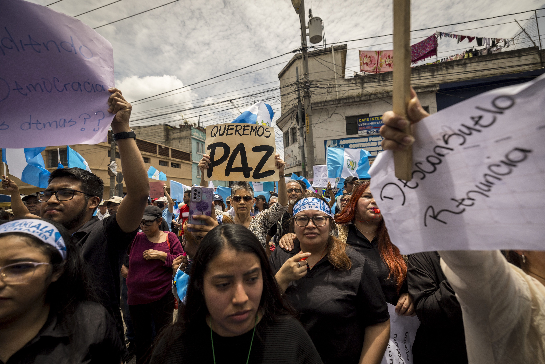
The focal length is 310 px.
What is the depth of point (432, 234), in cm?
58.2
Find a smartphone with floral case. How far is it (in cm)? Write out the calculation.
Position in the image: (200, 204)
Edges: (193, 231), (204, 187)
Span in pixels = √((204 - 193)² + (231 - 187)²) = 45 px
Actual span ≈ 15.1 cm
Depth = focal length × actual span / span in pixels = 310 × 15.1 / 45 = 104.0 cm
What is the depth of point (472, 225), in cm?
55.2
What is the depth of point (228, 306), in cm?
73.6
